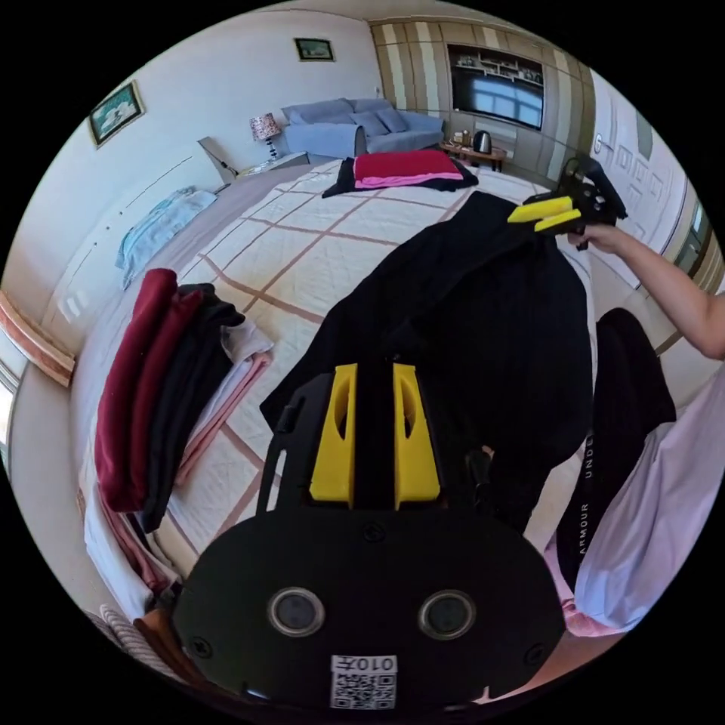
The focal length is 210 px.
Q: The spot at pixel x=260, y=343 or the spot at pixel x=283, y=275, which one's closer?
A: The spot at pixel x=260, y=343.
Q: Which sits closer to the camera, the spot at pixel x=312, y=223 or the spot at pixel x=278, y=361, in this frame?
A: The spot at pixel x=278, y=361.
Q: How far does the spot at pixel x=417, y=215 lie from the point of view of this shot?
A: 14.0 inches.
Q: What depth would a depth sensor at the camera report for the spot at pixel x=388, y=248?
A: 12.4 inches.
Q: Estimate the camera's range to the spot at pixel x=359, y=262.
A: 12.3 inches.
